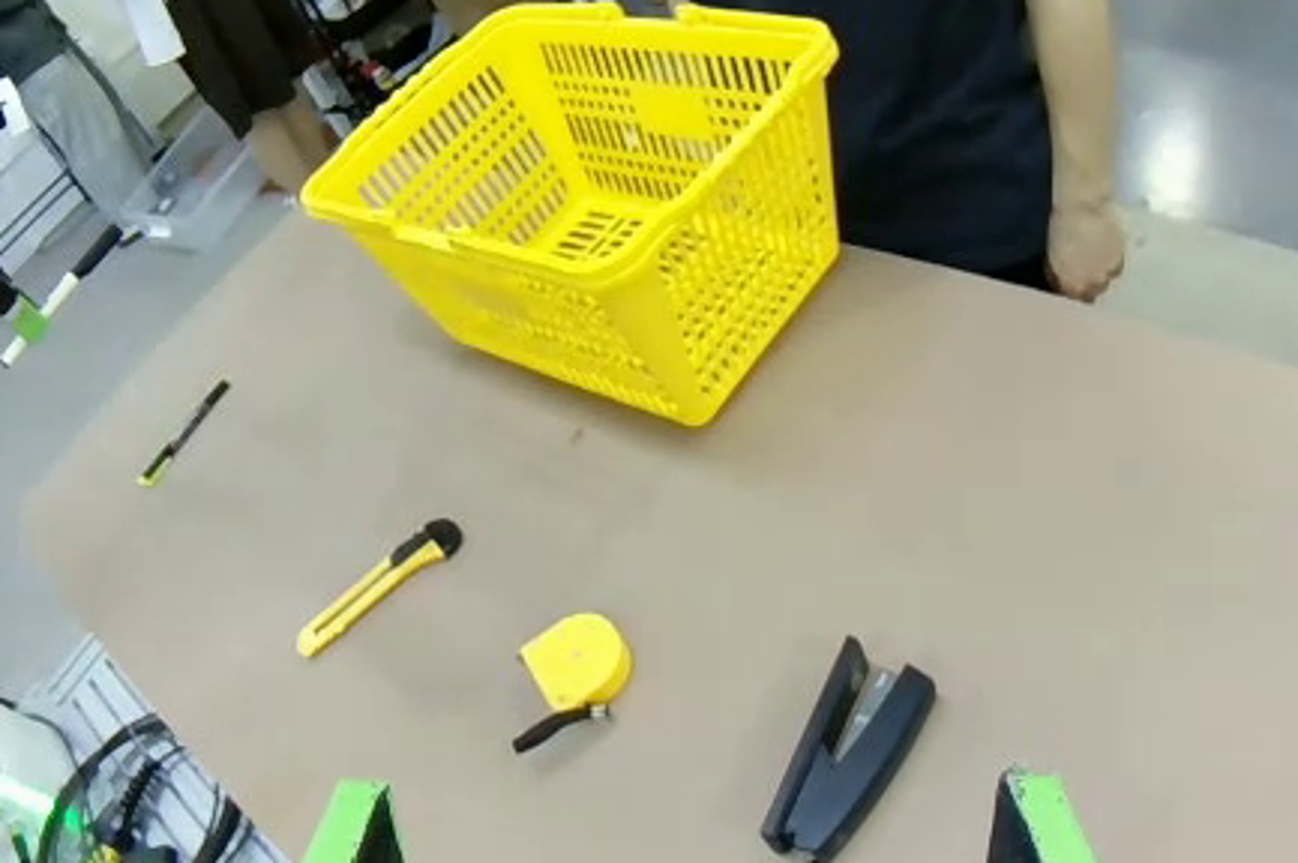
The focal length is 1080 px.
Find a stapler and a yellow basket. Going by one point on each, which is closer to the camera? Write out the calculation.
Stapler: pixel (849, 750), depth ≈ 53.6 cm
Yellow basket: pixel (595, 172), depth ≈ 93.1 cm
Comparison: 53.6 < 93.1
Closer to the camera: stapler
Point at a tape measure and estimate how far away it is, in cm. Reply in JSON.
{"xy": [574, 663], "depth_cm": 63.8}
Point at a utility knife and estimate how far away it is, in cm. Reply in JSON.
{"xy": [379, 588], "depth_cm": 74.9}
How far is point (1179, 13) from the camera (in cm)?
238.0
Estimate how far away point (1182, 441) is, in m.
0.611
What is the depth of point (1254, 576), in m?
0.542
